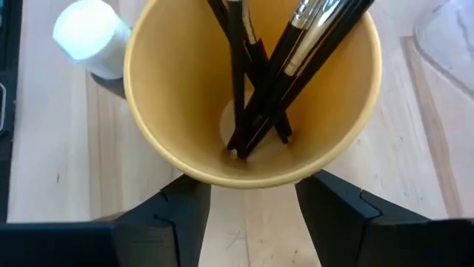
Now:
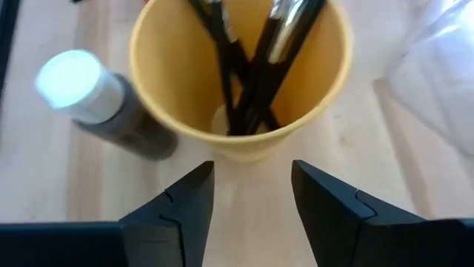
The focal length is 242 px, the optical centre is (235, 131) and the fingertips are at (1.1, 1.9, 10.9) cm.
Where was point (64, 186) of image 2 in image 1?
[84, 150]
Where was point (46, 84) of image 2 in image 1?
[62, 35]
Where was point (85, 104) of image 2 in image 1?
[101, 58]
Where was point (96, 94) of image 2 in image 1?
[111, 48]
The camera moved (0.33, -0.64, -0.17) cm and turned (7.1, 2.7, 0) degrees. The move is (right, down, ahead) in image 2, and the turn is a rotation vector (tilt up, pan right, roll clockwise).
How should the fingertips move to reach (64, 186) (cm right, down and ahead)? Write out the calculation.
Same point in image 1: (84, 150)
Lens distortion: small
Without the rotation = (84, 150) rotated by (-7.1, -2.7, 0) degrees = (65, 182)
Shift in y = 182 - 186 = -4 px, too small to triangulate
Depth by eye: about 18.2 cm
Right of the camera: about -13.0 cm
Down from the camera: about 4.2 cm
From the fingertips = (right, down, depth) - fingertips = (-13.0, 4.2, 18.2) - (1.1, 1.9, 10.9) = (-14.1, 2.3, 7.3) cm
If I closed now, would that point be between the fingertips? no
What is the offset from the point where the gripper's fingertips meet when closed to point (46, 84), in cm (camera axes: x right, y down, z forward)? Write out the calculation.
Same point in image 1: (62, 35)
Lens distortion: small
Without the rotation = (62, 35) rotated by (-7.1, -2.7, 0) degrees = (52, 66)
Shift in y = 66 - 84 = -18 px
Pixels from centre = 66 - 131 = -65 px
Depth = (focal length * move down - pixels from centre * move ahead) / shift = (242 * (-0.64) - (-65) * (-0.17)) / (-18) = (-154.88 - 11.05) / (-18) = -165.93 / (-18) = 9.2 cm
Right of the camera = (x - centre x) * depth / focal length = (46 - 235) * 9.2 / 242 = -7.2 cm
Down from the camera = (y - centre y) * depth / focal length = (84 - 131) * 9.2 / 242 = -1.8 cm
From the fingertips = (right, down, depth) - fingertips = (-7.2, -1.8, 9.2) - (1.1, 1.9, 10.9) = (-8.3, -3.7, -1.7) cm
If I closed now, would that point be between the fingertips? no
